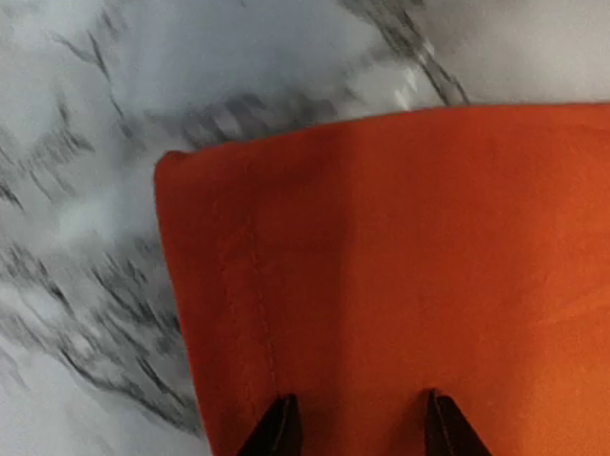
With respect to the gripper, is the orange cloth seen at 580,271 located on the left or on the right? Right.
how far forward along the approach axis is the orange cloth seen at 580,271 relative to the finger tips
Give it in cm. About 1.6 cm.
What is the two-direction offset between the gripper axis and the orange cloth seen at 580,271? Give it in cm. Right by 4.8 cm, up by 2.7 cm.
